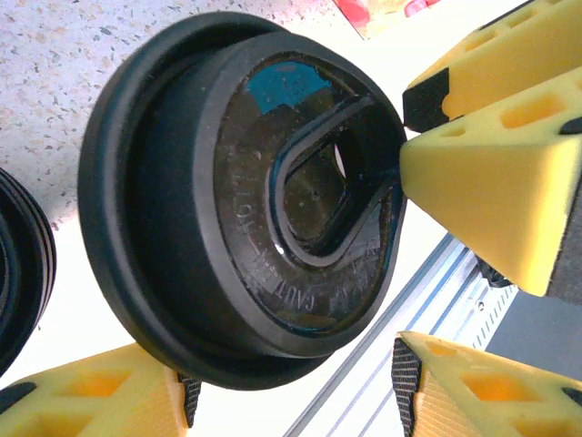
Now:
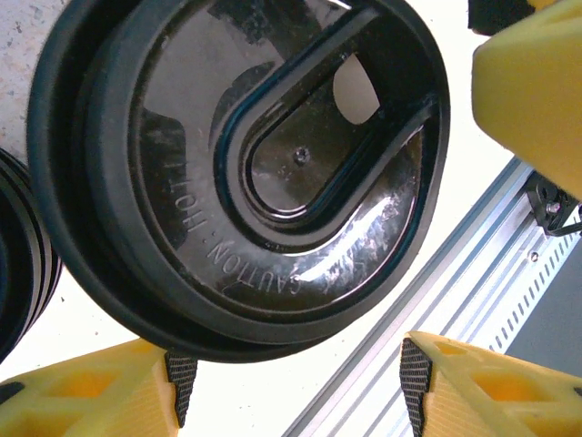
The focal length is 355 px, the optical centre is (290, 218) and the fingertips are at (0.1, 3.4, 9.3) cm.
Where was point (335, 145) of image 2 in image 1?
[335, 192]
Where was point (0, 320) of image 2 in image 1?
[6, 330]
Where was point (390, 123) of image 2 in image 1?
[368, 183]
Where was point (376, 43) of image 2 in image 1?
[362, 124]
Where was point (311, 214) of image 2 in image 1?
[319, 243]
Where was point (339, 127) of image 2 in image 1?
[340, 177]
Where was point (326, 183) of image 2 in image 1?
[328, 221]
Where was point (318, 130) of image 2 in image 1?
[325, 178]
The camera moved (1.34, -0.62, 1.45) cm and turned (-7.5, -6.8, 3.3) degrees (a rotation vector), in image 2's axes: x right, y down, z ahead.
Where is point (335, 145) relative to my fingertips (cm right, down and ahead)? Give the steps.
Same point in image 1: (335, 192)
Lens distortion: small
Corrected for the turn = (335, 192) rotated by (7.5, 6.8, -3.3) degrees = (377, 139)
Disparity in x = 377 - 335 = 42 px
Pixels from centre = 377 - 290 = 87 px
Depth = (focal length * move right - pixels from centre * move ahead) / disparity = (355 * 1.34 - 87 * 1.45) / 42 = (475.7 - 126.15) / 42 = 349.55 / 42 = 8.3 cm
Right of the camera = (x - centre x) * depth / focal length = (335 - 290) * 8.3 / 355 = 1.1 cm
Down from the camera = (y - centre y) * depth / focal length = (145 - 218) * 8.3 / 355 = -1.7 cm
Offset = (right, down, depth) - fingertips = (1.1, -1.7, 8.3) - (0.1, 3.4, 9.3) = (1.0, -5.1, -1.0) cm
Between the fingers? no
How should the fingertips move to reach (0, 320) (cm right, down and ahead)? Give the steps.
Same point in image 1: (6, 330)
Lens distortion: small
Corrected for the turn = (6, 330) rotated by (7.5, 6.8, -3.3) degrees = (82, 287)
Disparity in x = 82 - 0 = 82 px
Pixels from centre = 82 - 290 = -208 px
Depth = (focal length * move right - pixels from centre * move ahead) / disparity = (355 * 1.34 - (-208) * 1.45) / 82 = (475.7 - (-301.6)) / 82 = 777.3 / 82 = 9.5 cm
Right of the camera ~ -7.9 cm
Down from the camera ~ 2.8 cm
Offset = (right, down, depth) - fingertips = (-7.9, 2.8, 9.5) - (0.1, 3.4, 9.3) = (-8.0, -0.6, 0.2) cm
Between the fingers? no
